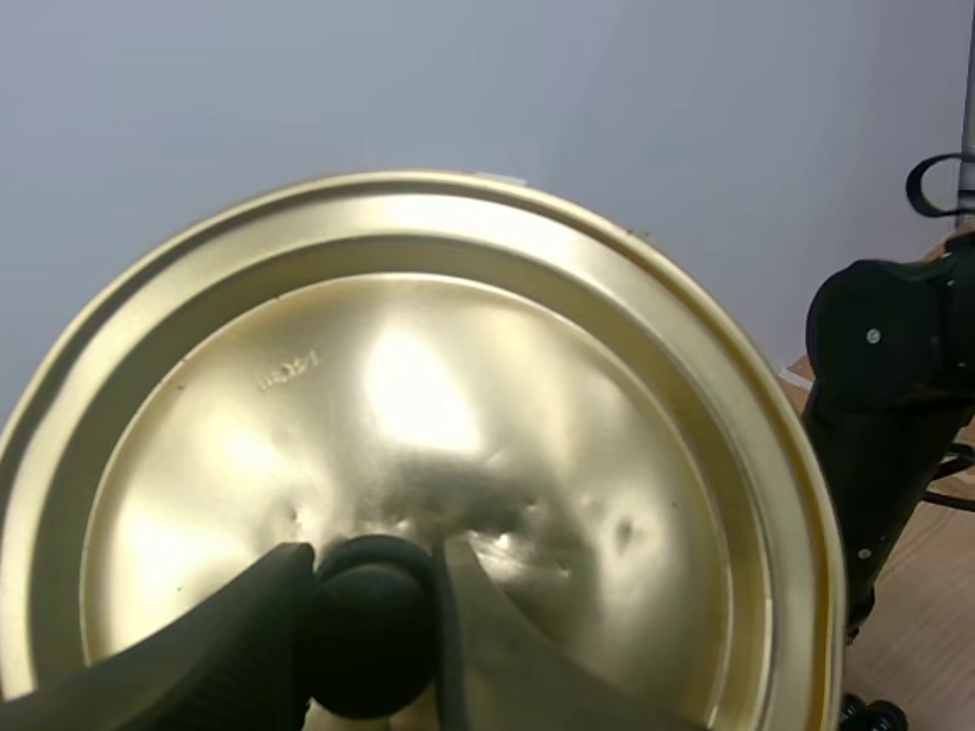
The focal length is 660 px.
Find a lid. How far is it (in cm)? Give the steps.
Pixel: (423, 357)
Edge pixels: (14, 414), (832, 519)
Apparent size = √((832 - 14)² + (519 - 414)²) = 825 px
True size ≈ 16.4 cm
Distance from the camera = focal length · true size / apparent size = 660 · 16.4 / 825 = 13.1 cm
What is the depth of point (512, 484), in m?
0.139
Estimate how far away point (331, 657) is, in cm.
11.1
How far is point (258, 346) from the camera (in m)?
0.143
